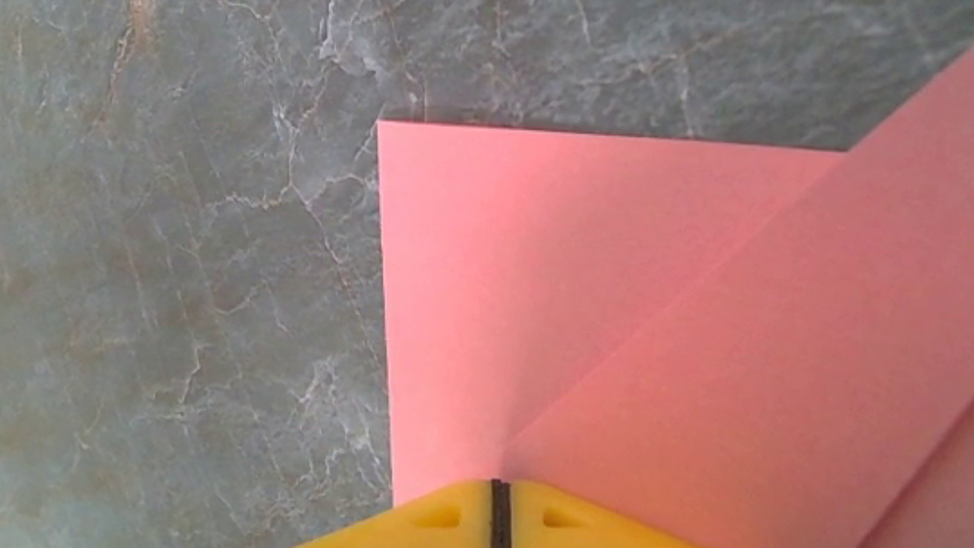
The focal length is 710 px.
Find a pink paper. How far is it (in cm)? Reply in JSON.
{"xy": [761, 420], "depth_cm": 7.0}
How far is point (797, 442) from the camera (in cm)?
6.8
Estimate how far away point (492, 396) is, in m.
0.093
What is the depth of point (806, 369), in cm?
6.7
